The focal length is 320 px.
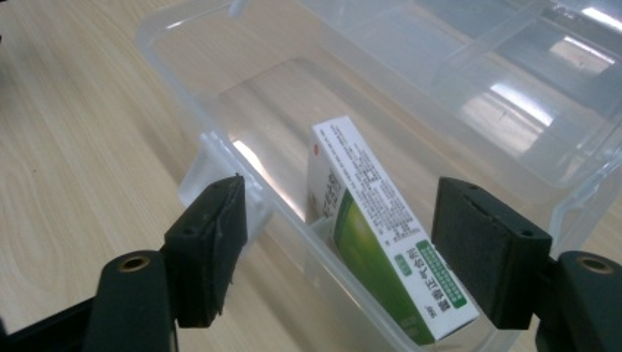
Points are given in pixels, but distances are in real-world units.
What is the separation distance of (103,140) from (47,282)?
0.135m

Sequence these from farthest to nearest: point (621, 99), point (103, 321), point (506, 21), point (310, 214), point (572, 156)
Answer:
point (506, 21) > point (621, 99) > point (572, 156) > point (310, 214) > point (103, 321)

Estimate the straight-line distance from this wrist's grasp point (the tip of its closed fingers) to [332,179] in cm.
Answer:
9.2

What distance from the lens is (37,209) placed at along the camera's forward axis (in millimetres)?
268

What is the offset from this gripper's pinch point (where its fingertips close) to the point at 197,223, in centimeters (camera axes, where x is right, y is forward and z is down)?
(-3.4, -4.1, 0.4)

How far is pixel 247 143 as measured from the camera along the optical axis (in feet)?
1.038

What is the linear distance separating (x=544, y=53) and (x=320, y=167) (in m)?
0.393

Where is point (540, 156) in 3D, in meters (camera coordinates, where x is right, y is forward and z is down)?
(0.239, 0.328, -0.020)

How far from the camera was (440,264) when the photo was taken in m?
0.167

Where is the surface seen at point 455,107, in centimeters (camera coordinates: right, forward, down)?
(16.3, 35.8, -7.6)

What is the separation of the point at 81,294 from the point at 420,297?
240mm

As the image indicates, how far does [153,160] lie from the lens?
11.79 inches

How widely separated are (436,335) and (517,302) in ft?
0.307

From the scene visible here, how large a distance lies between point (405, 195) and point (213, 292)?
9.85 inches

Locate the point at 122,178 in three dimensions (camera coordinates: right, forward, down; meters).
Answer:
(-0.171, 0.288, 0.002)

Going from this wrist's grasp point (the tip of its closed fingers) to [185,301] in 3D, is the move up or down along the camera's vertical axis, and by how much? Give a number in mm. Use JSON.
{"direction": "down", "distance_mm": 21}

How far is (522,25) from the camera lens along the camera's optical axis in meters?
0.443

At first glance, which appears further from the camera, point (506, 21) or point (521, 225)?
point (506, 21)

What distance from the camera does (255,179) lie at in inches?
7.10

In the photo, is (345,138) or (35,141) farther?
(35,141)

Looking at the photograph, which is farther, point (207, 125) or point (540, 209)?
point (540, 209)

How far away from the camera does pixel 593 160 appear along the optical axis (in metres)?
0.327

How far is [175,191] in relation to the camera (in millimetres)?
284

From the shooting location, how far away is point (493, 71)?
394mm

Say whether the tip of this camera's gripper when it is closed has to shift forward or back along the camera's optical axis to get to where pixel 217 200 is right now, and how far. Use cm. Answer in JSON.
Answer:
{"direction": "back", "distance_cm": 2.8}

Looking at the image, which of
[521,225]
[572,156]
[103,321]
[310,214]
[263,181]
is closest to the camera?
[103,321]

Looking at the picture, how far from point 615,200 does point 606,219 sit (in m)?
0.027
